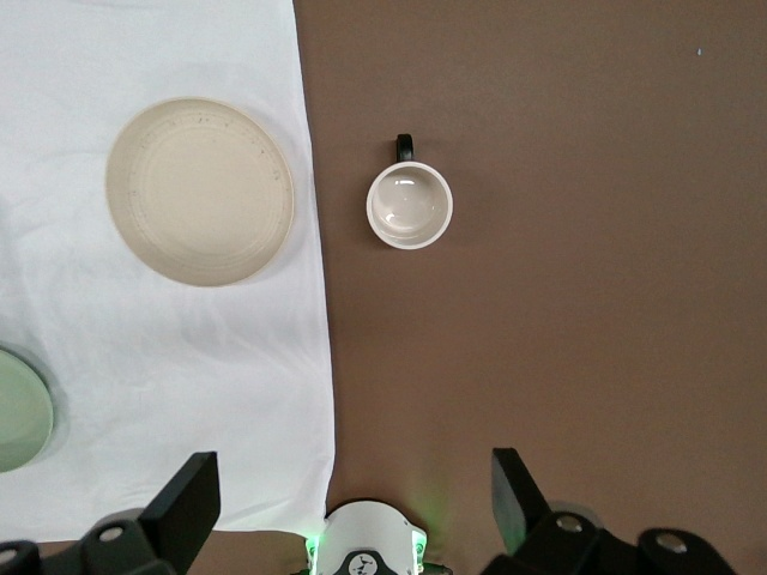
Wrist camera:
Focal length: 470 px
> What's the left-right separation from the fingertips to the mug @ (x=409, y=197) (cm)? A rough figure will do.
4 cm right, roughly.
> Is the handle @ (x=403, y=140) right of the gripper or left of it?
My answer: right.
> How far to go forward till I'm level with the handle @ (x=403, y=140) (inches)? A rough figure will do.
I'd say 16 in.
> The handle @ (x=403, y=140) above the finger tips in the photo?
Yes.
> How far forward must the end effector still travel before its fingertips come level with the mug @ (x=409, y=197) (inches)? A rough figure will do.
Around 17 in to go.
